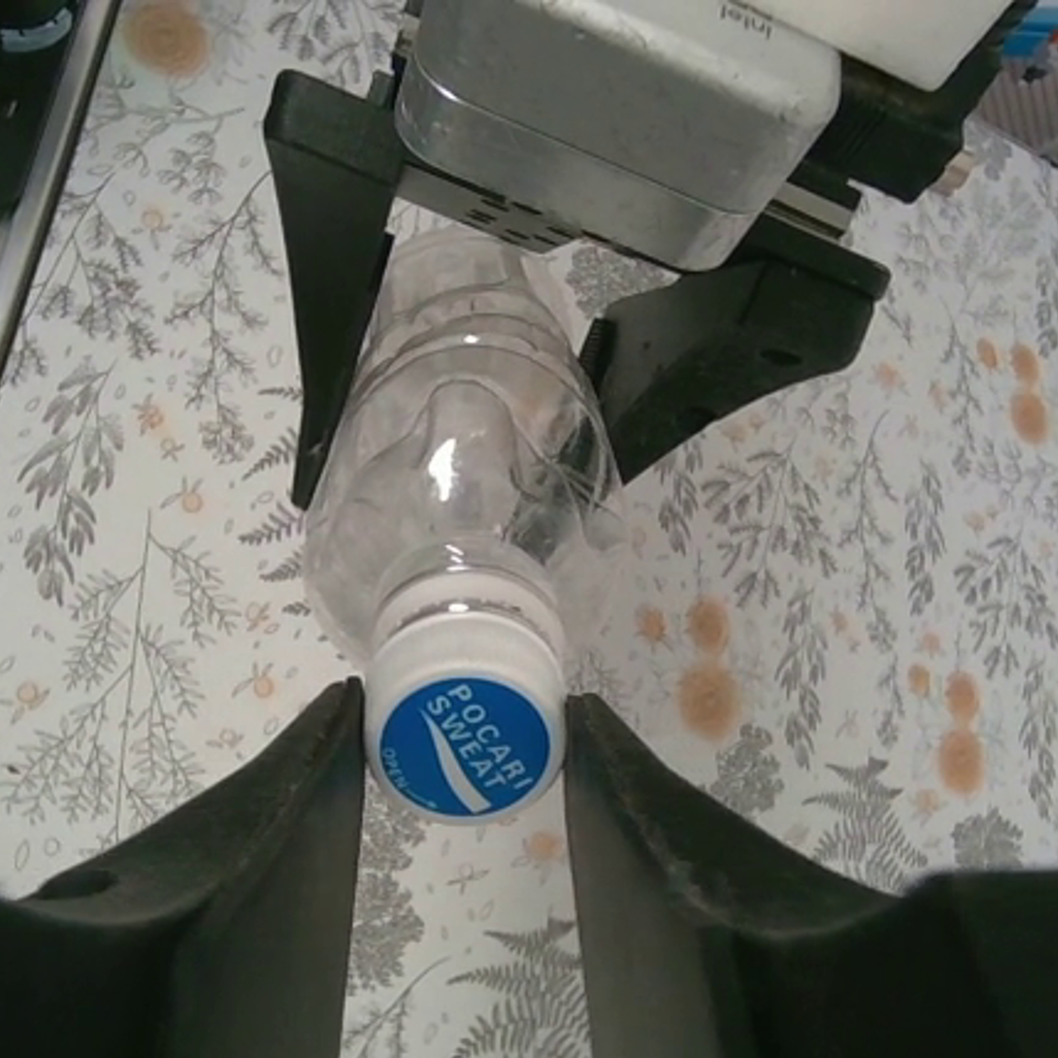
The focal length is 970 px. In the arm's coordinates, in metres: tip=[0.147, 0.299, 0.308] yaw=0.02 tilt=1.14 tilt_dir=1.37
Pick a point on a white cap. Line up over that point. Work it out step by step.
White cap: at (467, 676)
Going straight down, the gripper lands at: (464, 712)
Gap right in the image ≈ -0.007 m
Gap up in the image ≈ 0.003 m
Image right, in the arm's axes = (cos(yaw), sin(yaw)) = (cos(0.02), sin(0.02)) = (1.000, 0.020)
Image up, in the arm's axes = (-sin(yaw), cos(yaw)) = (-0.020, 1.000)
Move = gap right · image right + gap up · image up = -0.007 · (1.000, 0.020) + 0.003 · (-0.020, 1.000) = (-0.007, 0.003) m
Target = tip + move = (0.147, 0.299) + (-0.007, 0.003) = (0.140, 0.302) m
Distance to move = √((-0.007)² + 0.003²) = 0.008 m
Lined up to begin with (within 0.02 m)? 0.008 < 0.02, so yes
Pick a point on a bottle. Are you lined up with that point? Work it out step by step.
Bottle: at (462, 524)
Going straight down, the gripper lands at: (464, 712)
Gap right in the image ≈ 0.003 m
Gap up in the image ≈ 0.033 m
Image right, in the arm's axes = (cos(yaw), sin(yaw)) = (cos(0.02), sin(0.02)) = (1.000, 0.020)
Image up, in the arm's axes = (-sin(yaw), cos(yaw)) = (-0.020, 1.000)
Move = gap right · image right + gap up · image up = 0.003 · (1.000, 0.020) + 0.033 · (-0.020, 1.000) = (0.002, 0.033) m
Target = tip + move = (0.147, 0.299) + (0.002, 0.033) = (0.149, 0.332) m
Distance to move = √(0.002² + 0.033²) = 0.033 m
Lined up (within 0.02 m)? 0.033 ≥ 0.02, so no
